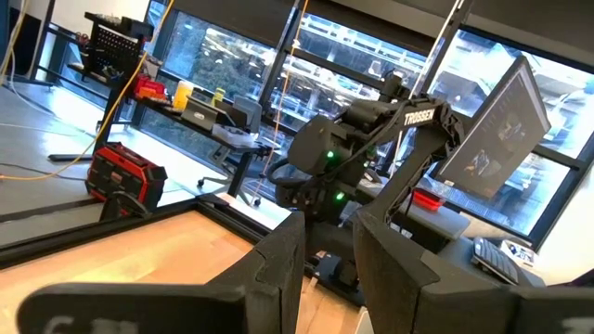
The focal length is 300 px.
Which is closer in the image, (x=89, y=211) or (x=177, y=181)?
(x=89, y=211)

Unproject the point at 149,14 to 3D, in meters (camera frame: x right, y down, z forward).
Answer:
(-1.776, -1.844, 3.522)

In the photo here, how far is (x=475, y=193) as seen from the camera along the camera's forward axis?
107.0cm

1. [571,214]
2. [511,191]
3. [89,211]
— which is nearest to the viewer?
[89,211]

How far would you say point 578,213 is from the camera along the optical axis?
264.2cm

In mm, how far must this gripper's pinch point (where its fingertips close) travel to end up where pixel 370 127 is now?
367

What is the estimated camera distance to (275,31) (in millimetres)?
3300

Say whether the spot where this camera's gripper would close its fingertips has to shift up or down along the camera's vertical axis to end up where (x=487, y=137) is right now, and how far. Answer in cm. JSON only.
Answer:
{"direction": "up", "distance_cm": 11.1}

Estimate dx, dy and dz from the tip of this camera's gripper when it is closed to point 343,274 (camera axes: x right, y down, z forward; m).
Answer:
(0.076, 0.186, 0.479)

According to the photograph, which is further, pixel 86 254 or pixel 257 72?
pixel 257 72

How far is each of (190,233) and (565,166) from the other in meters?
3.552

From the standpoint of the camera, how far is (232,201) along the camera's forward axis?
2.512 ft

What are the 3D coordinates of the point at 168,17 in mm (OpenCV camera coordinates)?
(-1576, -1835, 3572)

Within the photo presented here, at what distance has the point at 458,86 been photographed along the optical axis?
9.768 feet

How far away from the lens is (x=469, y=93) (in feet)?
9.723

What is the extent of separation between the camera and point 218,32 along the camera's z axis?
11.402 feet

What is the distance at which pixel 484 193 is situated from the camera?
1125mm

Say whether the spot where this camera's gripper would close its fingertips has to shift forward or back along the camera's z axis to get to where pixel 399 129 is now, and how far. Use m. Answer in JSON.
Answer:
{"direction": "forward", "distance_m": 0.370}

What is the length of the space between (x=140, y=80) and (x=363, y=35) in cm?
222.7

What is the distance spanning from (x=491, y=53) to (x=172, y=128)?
11.445 ft

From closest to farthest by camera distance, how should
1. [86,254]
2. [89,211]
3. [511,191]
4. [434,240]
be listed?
[86,254], [434,240], [89,211], [511,191]

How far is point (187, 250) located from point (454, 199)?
3.143 metres

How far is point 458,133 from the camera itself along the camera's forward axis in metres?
0.630

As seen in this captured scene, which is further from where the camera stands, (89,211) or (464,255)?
(89,211)

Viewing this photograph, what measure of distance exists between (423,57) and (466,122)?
103.54 inches

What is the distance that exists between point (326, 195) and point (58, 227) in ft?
6.135

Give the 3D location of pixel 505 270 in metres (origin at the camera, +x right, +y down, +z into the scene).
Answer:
(0.630, 0.308, 0.911)
